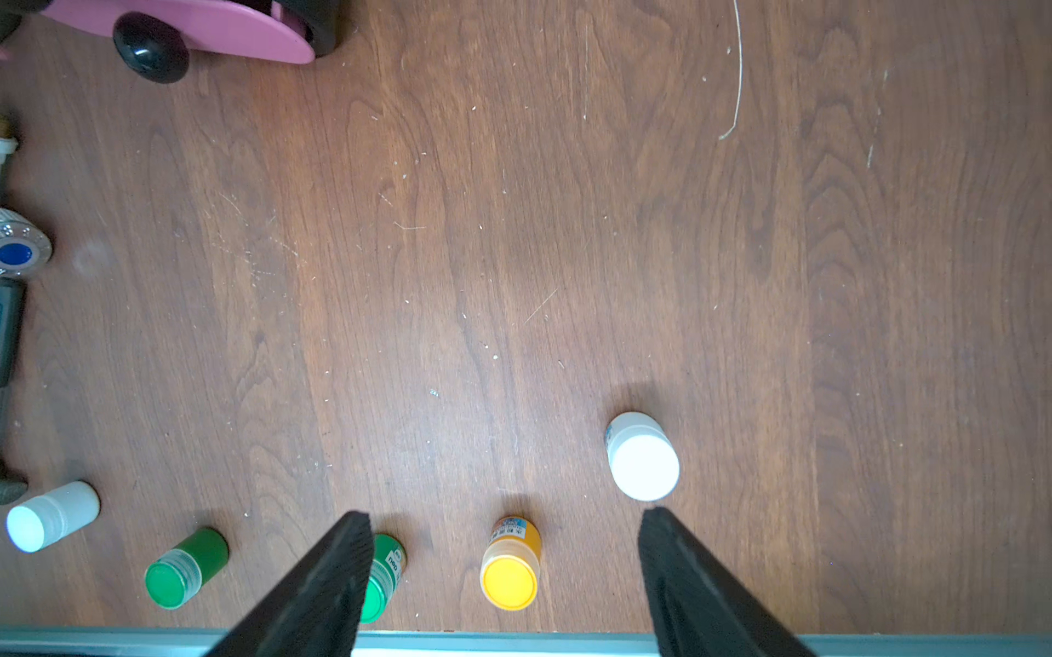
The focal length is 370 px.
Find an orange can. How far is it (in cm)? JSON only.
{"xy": [510, 581], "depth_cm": 20.6}
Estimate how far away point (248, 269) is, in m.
0.25
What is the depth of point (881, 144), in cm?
18.1
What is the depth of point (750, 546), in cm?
21.4
